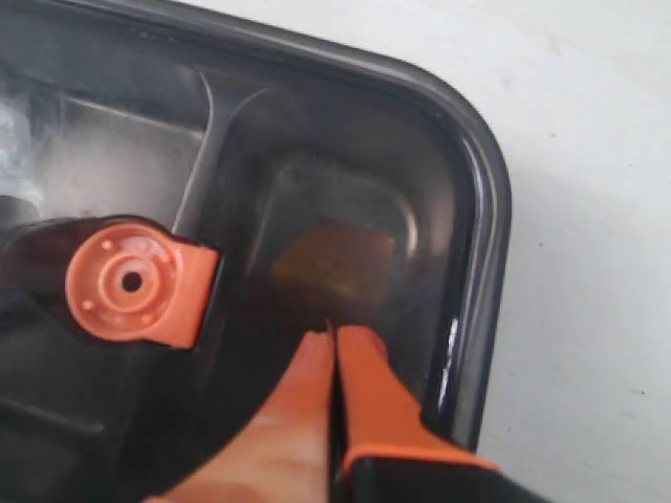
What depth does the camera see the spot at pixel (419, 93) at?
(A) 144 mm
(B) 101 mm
(A) 144 mm
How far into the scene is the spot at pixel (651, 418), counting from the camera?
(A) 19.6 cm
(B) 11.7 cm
(A) 19.6 cm
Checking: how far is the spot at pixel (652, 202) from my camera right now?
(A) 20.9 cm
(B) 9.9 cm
(A) 20.9 cm
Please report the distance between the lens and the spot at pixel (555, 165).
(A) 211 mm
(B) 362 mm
(A) 211 mm
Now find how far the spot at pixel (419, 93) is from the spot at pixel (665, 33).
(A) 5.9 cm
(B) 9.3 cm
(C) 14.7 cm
(C) 14.7 cm
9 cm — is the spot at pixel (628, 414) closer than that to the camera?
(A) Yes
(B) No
(B) No
